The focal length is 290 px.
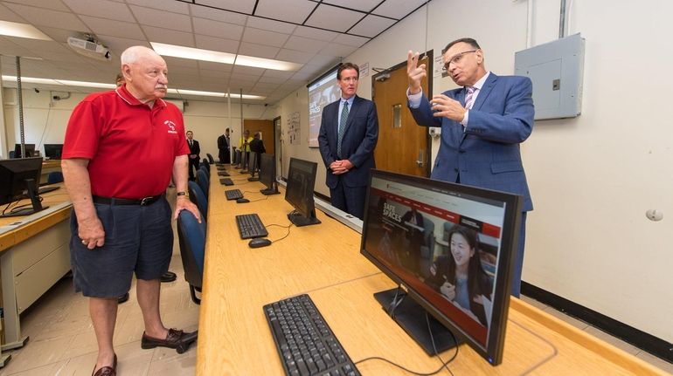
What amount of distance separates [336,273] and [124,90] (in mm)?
1304

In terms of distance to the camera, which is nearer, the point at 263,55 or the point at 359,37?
the point at 359,37

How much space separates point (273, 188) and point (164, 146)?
1.47 metres

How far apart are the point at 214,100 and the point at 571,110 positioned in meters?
9.93

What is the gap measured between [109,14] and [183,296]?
11.0 ft

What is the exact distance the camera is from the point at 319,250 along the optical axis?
4.35 ft

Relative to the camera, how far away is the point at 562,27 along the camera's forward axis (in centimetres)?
195

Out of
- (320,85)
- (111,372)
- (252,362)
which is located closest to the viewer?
(252,362)

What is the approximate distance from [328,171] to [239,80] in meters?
5.40

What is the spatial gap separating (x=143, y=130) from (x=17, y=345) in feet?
5.17

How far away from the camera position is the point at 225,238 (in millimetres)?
1527

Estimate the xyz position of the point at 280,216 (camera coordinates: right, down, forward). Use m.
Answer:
(-0.37, 0.19, 1.97)

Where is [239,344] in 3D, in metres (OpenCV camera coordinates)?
(-0.23, 0.38, 0.71)

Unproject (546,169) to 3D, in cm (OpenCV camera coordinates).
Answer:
(152, -13, 212)

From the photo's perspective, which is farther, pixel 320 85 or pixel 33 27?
pixel 320 85

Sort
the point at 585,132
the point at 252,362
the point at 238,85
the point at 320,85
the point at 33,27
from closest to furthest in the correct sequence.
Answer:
the point at 252,362, the point at 585,132, the point at 33,27, the point at 320,85, the point at 238,85

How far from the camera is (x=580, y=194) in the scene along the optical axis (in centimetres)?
194

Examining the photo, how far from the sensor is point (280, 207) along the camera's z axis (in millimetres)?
2291

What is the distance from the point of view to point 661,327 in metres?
1.62

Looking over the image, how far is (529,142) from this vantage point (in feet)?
7.23

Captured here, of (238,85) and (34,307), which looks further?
(238,85)

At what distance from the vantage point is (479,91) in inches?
53.7

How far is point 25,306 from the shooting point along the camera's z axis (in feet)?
6.02
